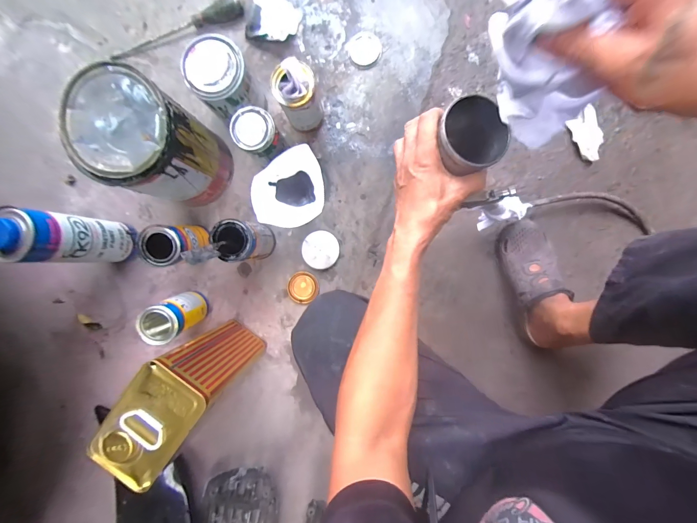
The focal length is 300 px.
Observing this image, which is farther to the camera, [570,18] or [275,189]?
[275,189]

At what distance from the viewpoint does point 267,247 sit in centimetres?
61.2

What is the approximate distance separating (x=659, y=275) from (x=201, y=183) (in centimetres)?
70.1

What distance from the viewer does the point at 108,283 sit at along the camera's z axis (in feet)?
2.061

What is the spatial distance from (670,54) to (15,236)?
75.5 centimetres

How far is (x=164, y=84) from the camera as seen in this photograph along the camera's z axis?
0.621m

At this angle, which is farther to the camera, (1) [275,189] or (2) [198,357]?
(1) [275,189]

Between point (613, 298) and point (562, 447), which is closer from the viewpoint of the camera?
point (562, 447)

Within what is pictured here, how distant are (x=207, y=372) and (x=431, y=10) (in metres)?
0.782

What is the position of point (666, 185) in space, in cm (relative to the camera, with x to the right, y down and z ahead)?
(65.1, -15.6, 60.6)

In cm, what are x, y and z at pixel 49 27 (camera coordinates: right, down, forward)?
(-62.2, -48.7, 61.7)

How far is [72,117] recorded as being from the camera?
42.0cm

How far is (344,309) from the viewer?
0.421 m

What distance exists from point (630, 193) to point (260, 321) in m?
0.822

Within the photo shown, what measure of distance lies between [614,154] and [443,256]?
397 millimetres

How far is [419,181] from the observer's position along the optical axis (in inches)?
13.19

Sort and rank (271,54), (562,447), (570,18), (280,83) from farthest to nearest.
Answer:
(271,54), (280,83), (562,447), (570,18)

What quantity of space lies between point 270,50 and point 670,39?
63.0 centimetres

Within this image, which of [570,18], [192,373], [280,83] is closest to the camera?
[570,18]

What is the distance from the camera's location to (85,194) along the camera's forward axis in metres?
0.631

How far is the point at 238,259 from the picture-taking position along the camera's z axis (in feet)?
1.685

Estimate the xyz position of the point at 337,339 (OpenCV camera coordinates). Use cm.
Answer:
(-1.5, 10.3, 38.9)

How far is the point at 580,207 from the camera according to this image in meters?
0.614
